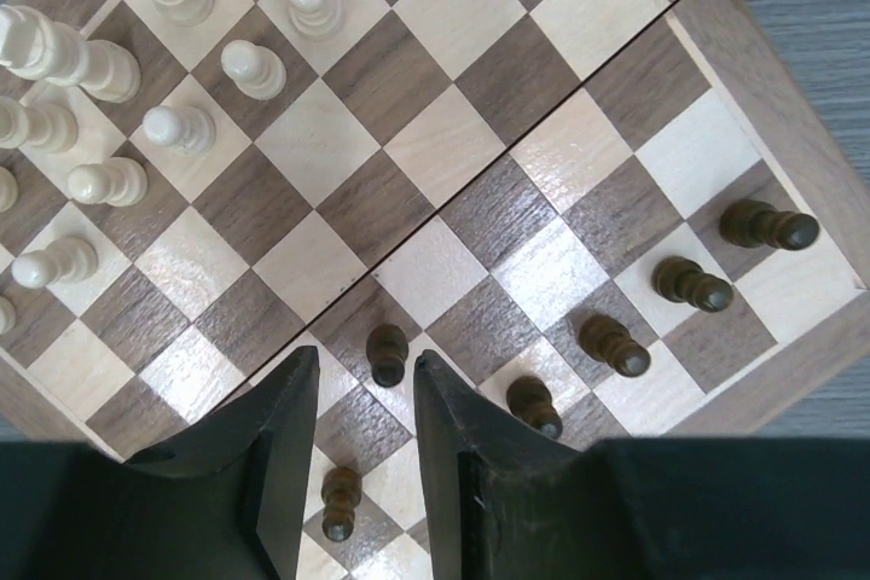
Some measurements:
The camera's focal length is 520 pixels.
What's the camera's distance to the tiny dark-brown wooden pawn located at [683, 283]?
0.166 m

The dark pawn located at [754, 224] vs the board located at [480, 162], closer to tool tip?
the board

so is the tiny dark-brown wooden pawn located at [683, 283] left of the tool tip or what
no

